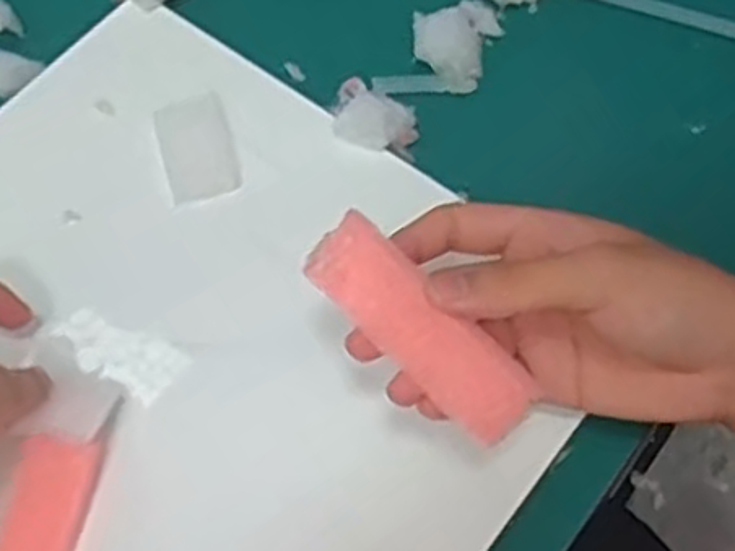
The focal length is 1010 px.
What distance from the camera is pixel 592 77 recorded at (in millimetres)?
478

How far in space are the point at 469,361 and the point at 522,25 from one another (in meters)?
0.221

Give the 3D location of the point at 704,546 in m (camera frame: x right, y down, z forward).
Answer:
(0.374, 0.304, 1.078)

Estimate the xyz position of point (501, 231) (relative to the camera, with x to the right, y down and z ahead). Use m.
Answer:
(0.050, -0.016, 0.375)

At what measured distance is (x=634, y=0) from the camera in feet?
1.612

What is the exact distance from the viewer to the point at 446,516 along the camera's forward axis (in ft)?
1.291

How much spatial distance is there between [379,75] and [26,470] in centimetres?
22.5

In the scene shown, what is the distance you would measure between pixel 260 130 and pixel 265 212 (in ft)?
0.136

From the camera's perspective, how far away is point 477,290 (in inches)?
13.34

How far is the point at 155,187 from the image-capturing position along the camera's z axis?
1.558 feet

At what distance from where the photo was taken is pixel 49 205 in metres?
0.480

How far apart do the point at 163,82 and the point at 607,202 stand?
0.212 metres

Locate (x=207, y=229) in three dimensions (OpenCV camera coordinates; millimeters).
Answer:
(-65, -20, 463)

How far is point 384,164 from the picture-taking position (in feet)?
1.519

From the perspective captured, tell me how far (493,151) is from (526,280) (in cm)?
15.1

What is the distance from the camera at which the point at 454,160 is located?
475 mm

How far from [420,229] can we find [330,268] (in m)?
0.043

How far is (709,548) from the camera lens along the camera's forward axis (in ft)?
3.536
